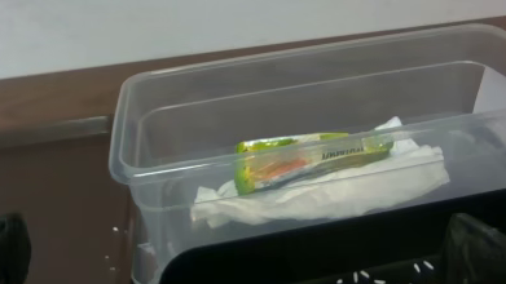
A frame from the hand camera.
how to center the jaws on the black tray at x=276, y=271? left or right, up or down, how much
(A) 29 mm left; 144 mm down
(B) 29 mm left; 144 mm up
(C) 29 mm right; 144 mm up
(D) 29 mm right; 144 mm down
D

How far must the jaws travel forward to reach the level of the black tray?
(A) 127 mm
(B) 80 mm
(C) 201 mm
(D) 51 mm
A

